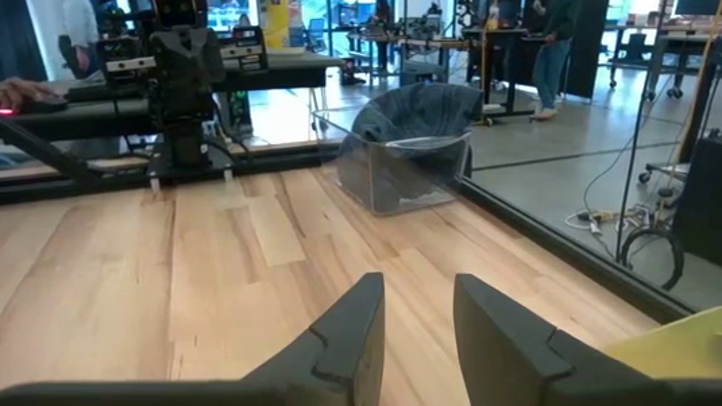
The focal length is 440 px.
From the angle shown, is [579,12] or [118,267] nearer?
[118,267]

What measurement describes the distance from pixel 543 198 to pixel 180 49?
107.51 inches

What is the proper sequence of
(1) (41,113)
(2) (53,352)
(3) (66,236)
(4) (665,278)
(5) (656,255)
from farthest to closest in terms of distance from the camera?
1. (5) (656,255)
2. (4) (665,278)
3. (1) (41,113)
4. (3) (66,236)
5. (2) (53,352)

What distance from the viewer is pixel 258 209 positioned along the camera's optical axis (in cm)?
59.8

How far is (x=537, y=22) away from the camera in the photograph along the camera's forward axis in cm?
412.9

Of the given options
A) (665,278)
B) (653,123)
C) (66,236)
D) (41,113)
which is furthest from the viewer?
(653,123)

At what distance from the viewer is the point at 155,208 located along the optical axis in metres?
0.609

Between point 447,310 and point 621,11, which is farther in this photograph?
point 621,11

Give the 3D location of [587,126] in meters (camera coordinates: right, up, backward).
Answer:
(2.412, 0.816, -4.541)

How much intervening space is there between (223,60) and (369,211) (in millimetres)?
266

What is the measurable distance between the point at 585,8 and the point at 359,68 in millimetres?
2395

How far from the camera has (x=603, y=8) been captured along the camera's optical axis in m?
4.141

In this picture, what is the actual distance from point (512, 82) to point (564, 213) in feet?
8.010

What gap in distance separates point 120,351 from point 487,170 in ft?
10.752

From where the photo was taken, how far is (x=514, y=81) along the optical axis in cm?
466.9

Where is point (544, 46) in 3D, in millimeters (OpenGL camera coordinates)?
(1820, 1547, -4274)

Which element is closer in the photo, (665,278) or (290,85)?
(290,85)

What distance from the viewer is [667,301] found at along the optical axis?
0.368 metres

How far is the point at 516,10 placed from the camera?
4.140 m

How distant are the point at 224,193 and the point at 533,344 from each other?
63.4 centimetres

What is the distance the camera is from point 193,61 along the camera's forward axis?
483 mm

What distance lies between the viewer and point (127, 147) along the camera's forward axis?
0.940 m

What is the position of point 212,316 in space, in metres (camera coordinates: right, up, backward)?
(-0.130, -0.100, -0.387)
